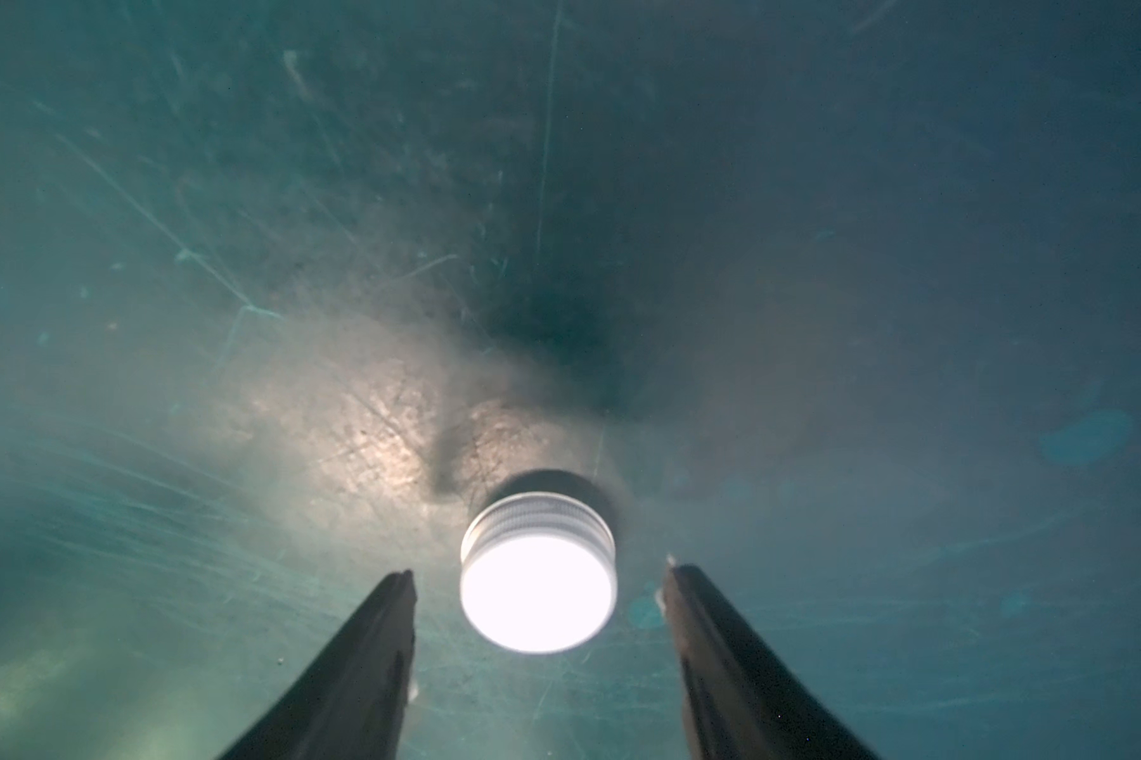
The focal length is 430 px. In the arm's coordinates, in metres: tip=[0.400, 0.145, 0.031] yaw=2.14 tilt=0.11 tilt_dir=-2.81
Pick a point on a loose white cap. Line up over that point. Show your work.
Loose white cap: pixel (538, 591)
Where the gripper would land: (554, 573)
Offset right in the picture ≈ -0.004 m
Offset up in the picture ≈ -0.005 m
Picture right, in the arm's axes = (cos(yaw), sin(yaw)) = (cos(2.14), sin(2.14)) = (-0.539, 0.842)
Picture up, in the arm's axes = (-sin(yaw), cos(yaw)) = (-0.842, -0.539)
Move = offset right · picture right + offset up · picture up = -0.004 · (-0.539, 0.842) + (-0.005) · (-0.842, -0.539) = (0.006, -0.001) m
Goal = tip + move = (0.400, 0.145) + (0.006, -0.001) = (0.406, 0.144) m
Distance to move = √(0.006² + (-0.001)²) = 0.006 m
Lined up to begin with (within 0.02 m)? 0.006 < 0.02, so yes
